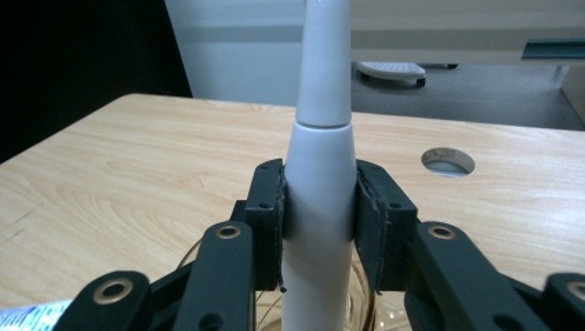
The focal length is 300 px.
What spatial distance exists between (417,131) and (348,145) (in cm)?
30.2

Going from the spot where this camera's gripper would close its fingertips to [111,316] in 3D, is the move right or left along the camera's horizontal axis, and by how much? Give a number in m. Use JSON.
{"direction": "left", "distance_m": 0.039}

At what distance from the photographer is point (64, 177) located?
14.42 inches

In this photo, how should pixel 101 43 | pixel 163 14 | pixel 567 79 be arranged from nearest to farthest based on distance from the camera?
pixel 101 43, pixel 163 14, pixel 567 79

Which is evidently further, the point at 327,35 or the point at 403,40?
the point at 403,40

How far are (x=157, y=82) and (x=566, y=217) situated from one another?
5.011 feet

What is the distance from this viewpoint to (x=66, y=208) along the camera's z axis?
0.317 metres

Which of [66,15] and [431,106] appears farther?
[431,106]

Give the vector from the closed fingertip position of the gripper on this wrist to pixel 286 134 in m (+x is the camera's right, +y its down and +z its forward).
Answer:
(-0.016, -0.046, 0.271)

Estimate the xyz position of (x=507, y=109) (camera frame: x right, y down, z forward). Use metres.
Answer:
(1.004, -0.260, 1.388)

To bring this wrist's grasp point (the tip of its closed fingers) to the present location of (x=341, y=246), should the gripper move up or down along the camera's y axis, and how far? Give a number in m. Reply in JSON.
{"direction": "down", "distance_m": 0.019}

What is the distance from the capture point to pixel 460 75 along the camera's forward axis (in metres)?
1.721

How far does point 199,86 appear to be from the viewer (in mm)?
1607

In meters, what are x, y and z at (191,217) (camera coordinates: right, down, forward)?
(-0.096, 0.050, 0.286)

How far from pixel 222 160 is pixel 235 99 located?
4.241ft

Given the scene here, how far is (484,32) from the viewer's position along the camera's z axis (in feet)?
3.472

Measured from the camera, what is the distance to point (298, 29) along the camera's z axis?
1.265m

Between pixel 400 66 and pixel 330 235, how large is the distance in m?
1.771

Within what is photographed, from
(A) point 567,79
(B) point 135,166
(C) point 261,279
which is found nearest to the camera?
(C) point 261,279

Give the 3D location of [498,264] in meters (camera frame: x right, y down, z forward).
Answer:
(0.147, 0.070, 0.212)

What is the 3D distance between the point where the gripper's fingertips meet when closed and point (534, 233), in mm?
217

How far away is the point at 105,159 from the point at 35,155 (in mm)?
124

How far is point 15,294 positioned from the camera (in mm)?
240

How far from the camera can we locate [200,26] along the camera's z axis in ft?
4.591

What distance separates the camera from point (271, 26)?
129.3 cm

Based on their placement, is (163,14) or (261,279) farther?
(163,14)

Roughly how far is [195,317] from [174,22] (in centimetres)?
164.0
